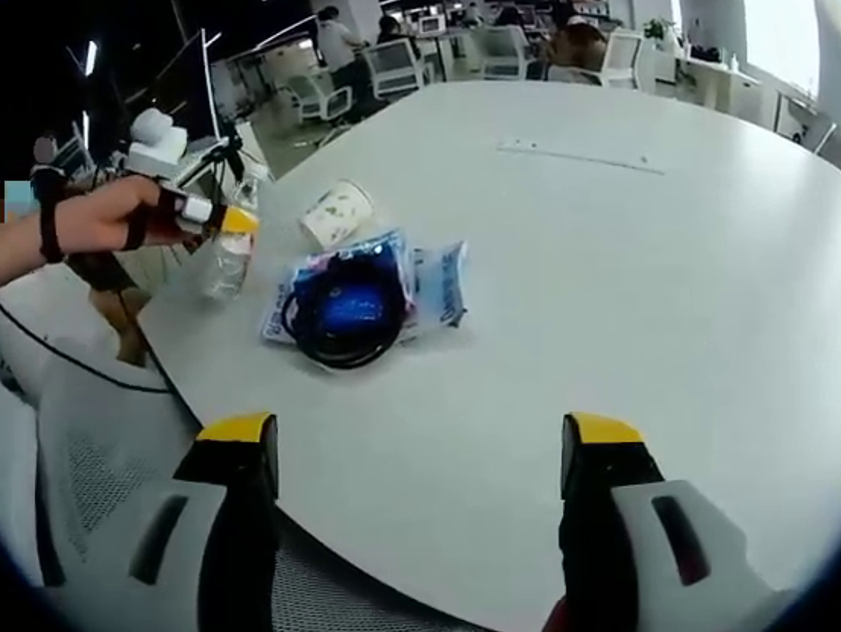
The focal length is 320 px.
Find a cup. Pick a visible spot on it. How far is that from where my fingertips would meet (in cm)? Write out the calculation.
Where the fingertips would meet: pixel (436, 406), depth ~ 12.8 cm
Cup: pixel (343, 208), depth ~ 37.0 cm
Forward = object depth - fingertip depth = 37.0 - 12.8 = 24.2 cm
Right of the fingertips ~ -8.9 cm
Down from the fingertips ~ -13.4 cm
Distance = sqrt(forward**2 + right**2 + down**2) = sqrt(24.2**2 + (-8.9)**2 + (-13.4)**2) = 29.1 cm
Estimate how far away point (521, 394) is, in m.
0.21
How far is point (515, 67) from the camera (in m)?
2.15
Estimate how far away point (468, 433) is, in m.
0.20
